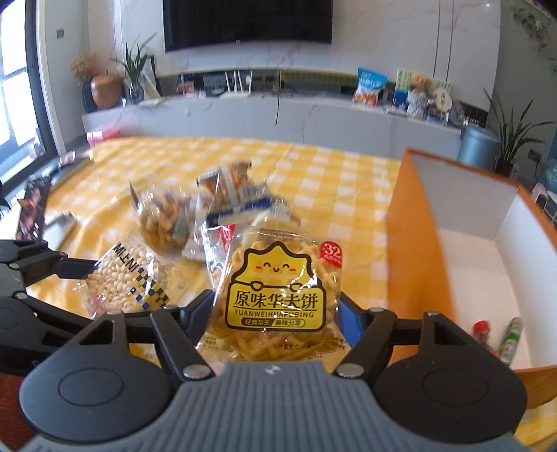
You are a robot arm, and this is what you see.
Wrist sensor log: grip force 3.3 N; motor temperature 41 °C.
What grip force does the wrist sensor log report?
3.3 N
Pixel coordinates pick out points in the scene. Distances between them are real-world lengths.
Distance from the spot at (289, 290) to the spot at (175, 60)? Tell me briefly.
It's about 2.173 metres.
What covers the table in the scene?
A yellow and white checked tablecloth
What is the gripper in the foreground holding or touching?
A packaged snack bag with a yellow label
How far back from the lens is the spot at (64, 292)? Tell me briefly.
It's 0.250 metres away.
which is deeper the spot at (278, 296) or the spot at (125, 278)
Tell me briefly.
The spot at (125, 278) is the more distant one.
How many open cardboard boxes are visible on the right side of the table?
There is one open cardboard box.
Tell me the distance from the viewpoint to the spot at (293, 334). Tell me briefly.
0.112 metres, roughly.
